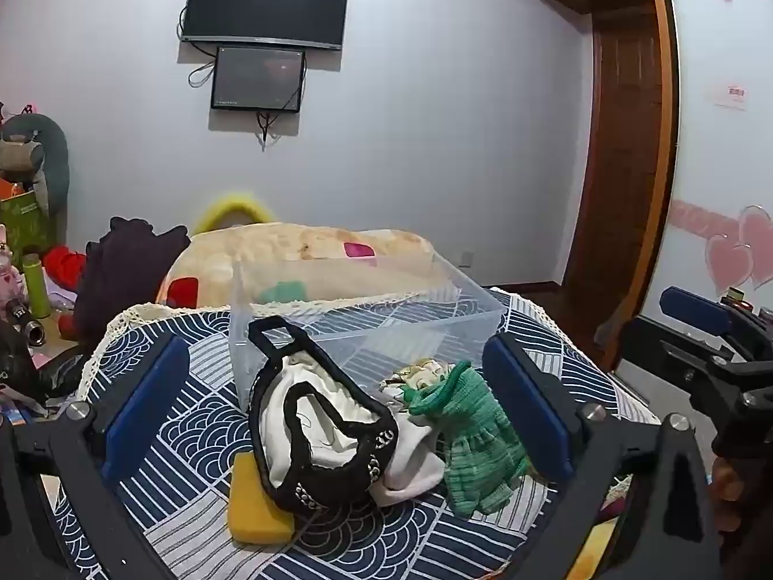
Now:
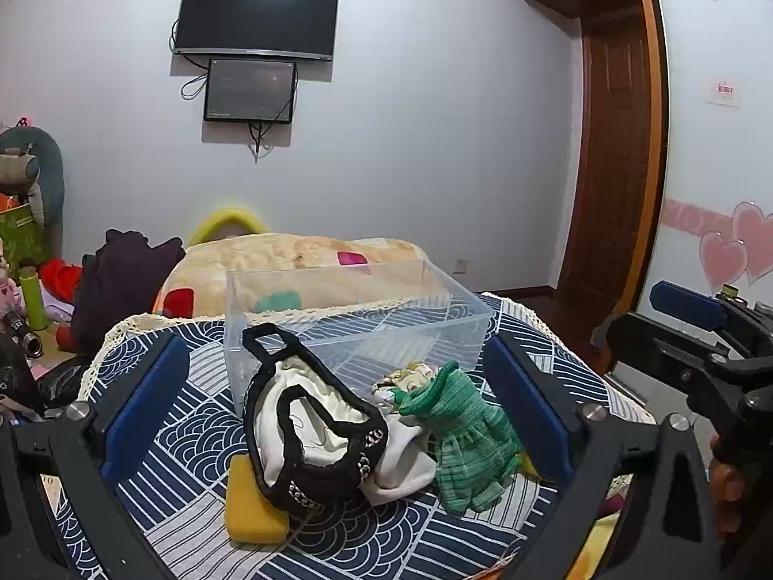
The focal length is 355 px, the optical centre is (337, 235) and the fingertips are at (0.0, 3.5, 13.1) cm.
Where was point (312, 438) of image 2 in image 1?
[320, 438]
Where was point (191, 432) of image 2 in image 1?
[194, 427]
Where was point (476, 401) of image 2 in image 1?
[488, 402]
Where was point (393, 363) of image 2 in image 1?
[401, 359]
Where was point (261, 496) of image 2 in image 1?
[266, 496]
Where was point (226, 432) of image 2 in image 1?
[230, 428]
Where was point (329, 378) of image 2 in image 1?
[337, 374]
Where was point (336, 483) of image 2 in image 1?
[344, 485]
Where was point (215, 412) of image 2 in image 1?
[218, 406]
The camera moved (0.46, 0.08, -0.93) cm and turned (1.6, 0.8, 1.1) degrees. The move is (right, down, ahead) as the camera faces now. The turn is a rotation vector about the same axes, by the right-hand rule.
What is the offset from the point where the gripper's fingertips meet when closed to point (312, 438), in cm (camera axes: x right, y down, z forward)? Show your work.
Match in image 1: (320, 438)
Lens distortion: too large to triangulate
Depth ≈ 19.0 cm
Right of the camera ≈ -1.5 cm
Down from the camera ≈ 12.4 cm
Offset = (right, down, depth) − fingertips = (-1.5, 12.4, 19.0) − (0.0, 3.5, 13.1) = (-1.5, 8.9, 5.9) cm
Is that point where the fingertips would close? no
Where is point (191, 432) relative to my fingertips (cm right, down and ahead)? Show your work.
Match in image 1: (194, 427)
Lens distortion: too large to triangulate
Depth ≈ 25.1 cm
Right of the camera ≈ -12.5 cm
Down from the camera ≈ 16.8 cm
Offset = (right, down, depth) − fingertips = (-12.5, 16.8, 25.1) − (0.0, 3.5, 13.1) = (-12.5, 13.3, 12.0) cm
Is that point where the fingertips would close? no
